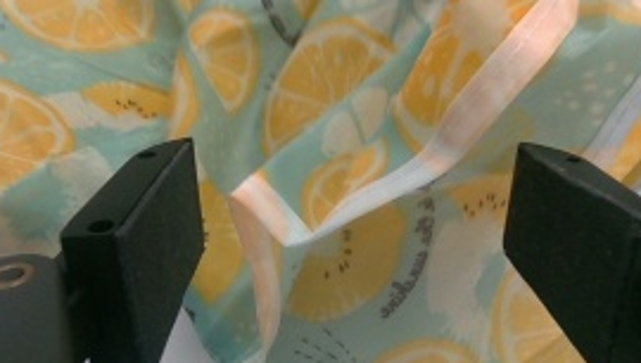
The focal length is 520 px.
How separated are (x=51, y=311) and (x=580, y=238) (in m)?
0.080

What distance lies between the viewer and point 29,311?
62 millimetres

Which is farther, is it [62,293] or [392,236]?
[392,236]

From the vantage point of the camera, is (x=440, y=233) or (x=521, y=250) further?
(x=440, y=233)

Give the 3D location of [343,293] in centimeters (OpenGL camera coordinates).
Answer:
(0.6, -3.2, -14.5)

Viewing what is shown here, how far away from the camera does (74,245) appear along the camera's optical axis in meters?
0.070

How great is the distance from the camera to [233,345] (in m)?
0.137

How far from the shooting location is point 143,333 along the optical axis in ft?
0.243

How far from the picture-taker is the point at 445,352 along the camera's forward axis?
5.86 inches

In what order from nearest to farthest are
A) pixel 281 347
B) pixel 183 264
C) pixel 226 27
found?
pixel 183 264 → pixel 281 347 → pixel 226 27

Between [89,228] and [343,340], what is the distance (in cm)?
9.1

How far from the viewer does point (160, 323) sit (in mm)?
81

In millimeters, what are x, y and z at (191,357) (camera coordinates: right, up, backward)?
(-36, -49, -143)

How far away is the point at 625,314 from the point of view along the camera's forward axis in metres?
0.075

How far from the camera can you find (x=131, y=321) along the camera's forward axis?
0.072 m

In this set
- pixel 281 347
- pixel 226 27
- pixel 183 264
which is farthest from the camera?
pixel 226 27

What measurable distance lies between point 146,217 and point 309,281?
70 mm

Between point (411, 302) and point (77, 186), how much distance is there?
0.325 feet

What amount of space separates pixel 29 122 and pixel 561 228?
0.140 metres

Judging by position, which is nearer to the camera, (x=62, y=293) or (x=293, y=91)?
(x=62, y=293)

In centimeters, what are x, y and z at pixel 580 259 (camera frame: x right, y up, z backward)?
(4.3, -1.3, -8.5)

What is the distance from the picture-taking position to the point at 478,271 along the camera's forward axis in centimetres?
15.3

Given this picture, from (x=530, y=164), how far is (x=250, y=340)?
0.083m
